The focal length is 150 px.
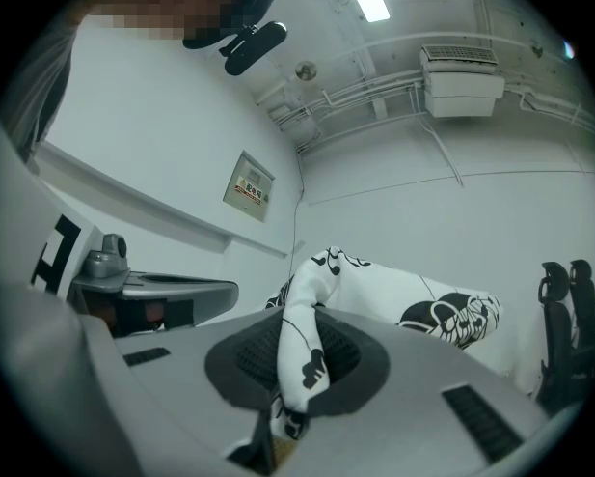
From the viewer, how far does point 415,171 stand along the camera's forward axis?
1.114 metres

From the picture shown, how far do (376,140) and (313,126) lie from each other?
79.0 centimetres

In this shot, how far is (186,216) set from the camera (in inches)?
33.92

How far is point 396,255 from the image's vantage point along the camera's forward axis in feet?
3.373

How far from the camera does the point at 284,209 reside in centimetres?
170.5

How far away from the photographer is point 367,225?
124.1 centimetres

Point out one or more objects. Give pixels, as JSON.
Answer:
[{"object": "cushion", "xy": [427, 305]}]

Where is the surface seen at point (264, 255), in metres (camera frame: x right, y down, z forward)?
(-0.329, 0.169, 1.440)

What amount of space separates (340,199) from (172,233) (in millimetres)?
1529

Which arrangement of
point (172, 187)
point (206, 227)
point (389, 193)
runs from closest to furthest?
point (172, 187), point (206, 227), point (389, 193)

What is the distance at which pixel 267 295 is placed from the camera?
136.5cm

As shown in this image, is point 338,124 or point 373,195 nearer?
point 373,195

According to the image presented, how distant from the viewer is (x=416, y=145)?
1160 millimetres

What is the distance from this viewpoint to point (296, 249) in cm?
158.3

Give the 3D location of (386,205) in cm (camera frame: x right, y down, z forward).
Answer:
(81.3, -30.7, 119.7)

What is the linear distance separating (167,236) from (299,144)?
184.2cm

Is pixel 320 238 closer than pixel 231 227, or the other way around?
pixel 231 227

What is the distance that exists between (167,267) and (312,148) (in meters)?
2.164
